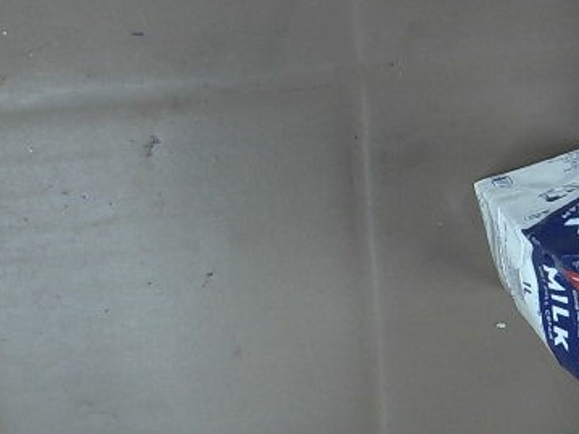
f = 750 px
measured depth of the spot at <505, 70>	41.1 cm.
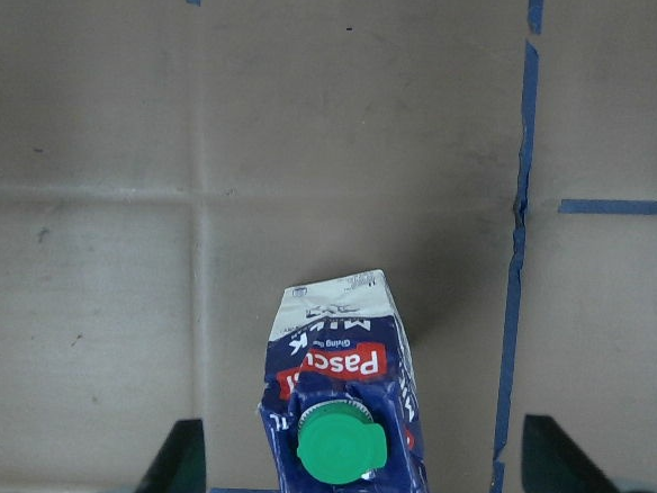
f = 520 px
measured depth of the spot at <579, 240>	38.2 cm.
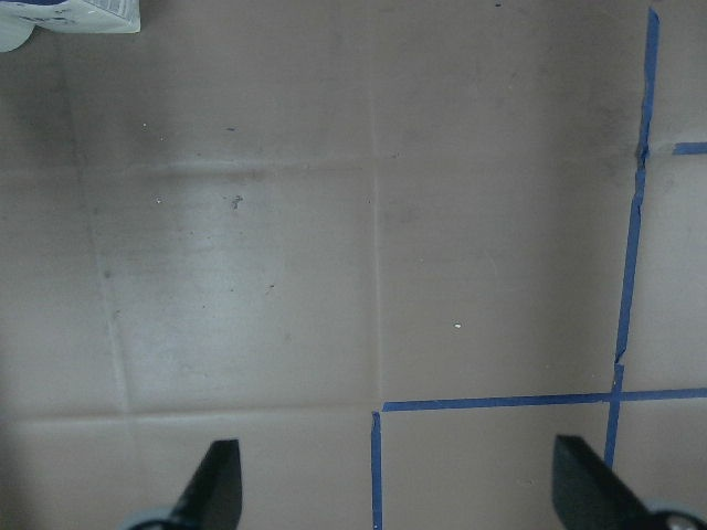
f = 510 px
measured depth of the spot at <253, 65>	41.9 cm.
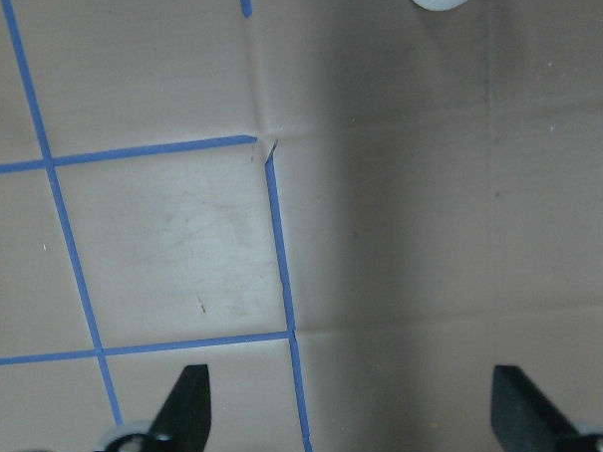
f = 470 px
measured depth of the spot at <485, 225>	51.9 cm.
